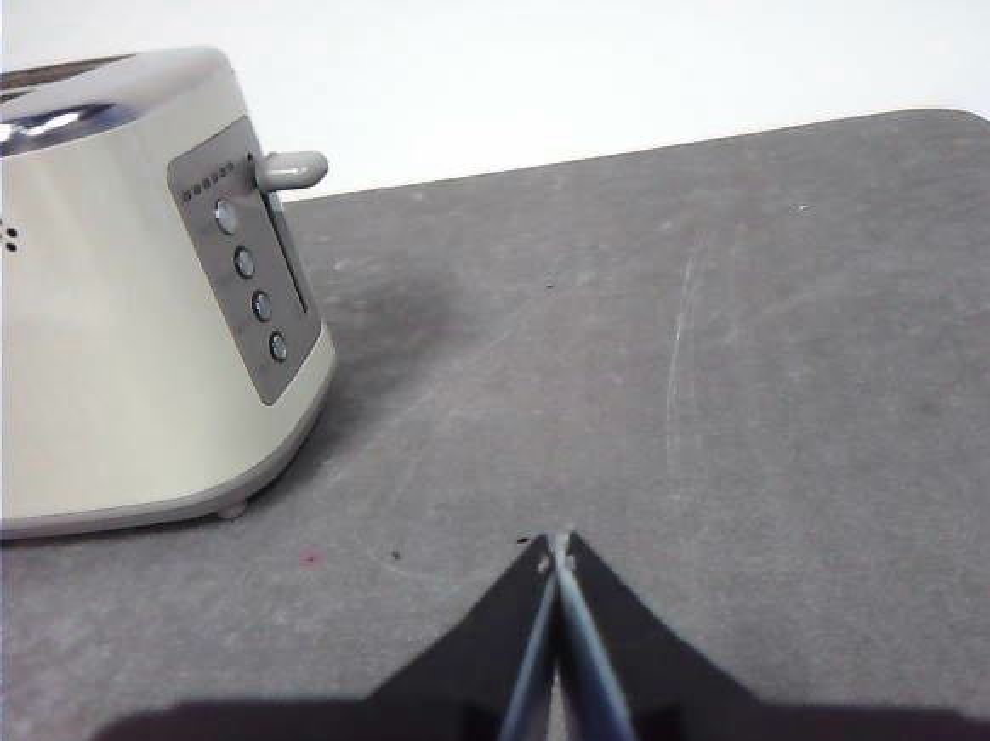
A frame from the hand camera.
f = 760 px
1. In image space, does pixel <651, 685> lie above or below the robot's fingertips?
In the 2D image, pixel <651, 685> is below the robot's fingertips.
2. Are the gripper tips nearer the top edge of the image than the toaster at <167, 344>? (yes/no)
No.
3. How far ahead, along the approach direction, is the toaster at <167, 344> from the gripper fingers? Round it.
19 centimeters in the pointing direction.
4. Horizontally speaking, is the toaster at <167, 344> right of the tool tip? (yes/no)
No
